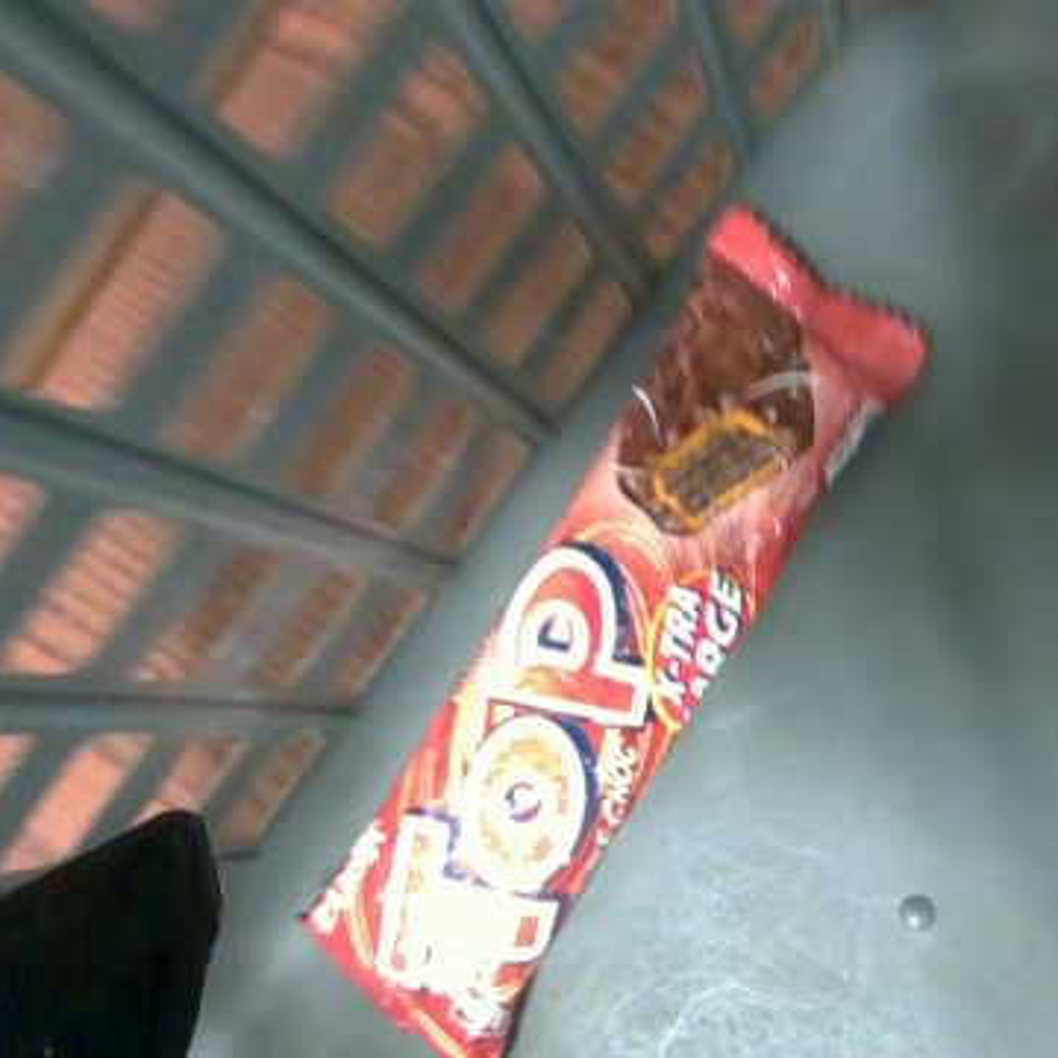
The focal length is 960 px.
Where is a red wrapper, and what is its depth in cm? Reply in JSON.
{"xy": [789, 357], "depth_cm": 19.1}
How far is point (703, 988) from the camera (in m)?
0.190
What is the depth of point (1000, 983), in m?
0.179
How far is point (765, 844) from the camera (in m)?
0.192
